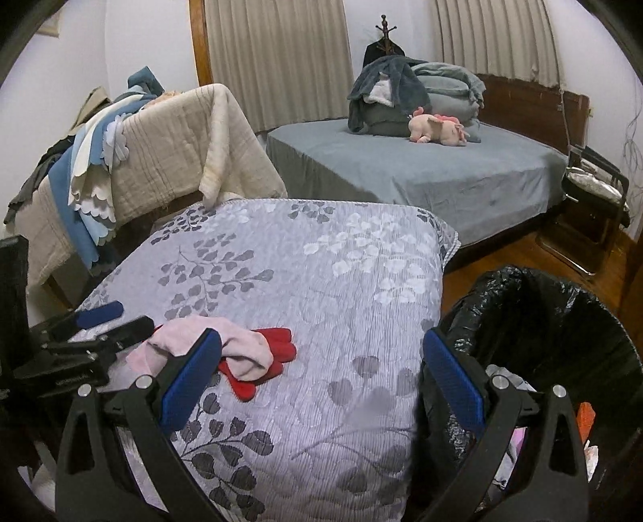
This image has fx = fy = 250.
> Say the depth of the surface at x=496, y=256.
The distance from the camera to the surface at x=496, y=256 comes out to 992 mm.
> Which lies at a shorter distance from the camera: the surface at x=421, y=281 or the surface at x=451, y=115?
Between the surface at x=421, y=281 and the surface at x=451, y=115, the one more in the foreground is the surface at x=421, y=281.
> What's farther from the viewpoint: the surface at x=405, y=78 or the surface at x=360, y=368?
Between the surface at x=405, y=78 and the surface at x=360, y=368, the one lying at greater depth is the surface at x=405, y=78.
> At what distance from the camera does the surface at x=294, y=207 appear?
Seen from the camera, the surface at x=294, y=207 lies at a depth of 445 mm.
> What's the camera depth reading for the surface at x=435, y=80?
The camera sees the surface at x=435, y=80 at a depth of 975 mm.
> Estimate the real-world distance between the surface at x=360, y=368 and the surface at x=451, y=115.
Measured point to point, the surface at x=360, y=368 and the surface at x=451, y=115 are 1374 mm apart.
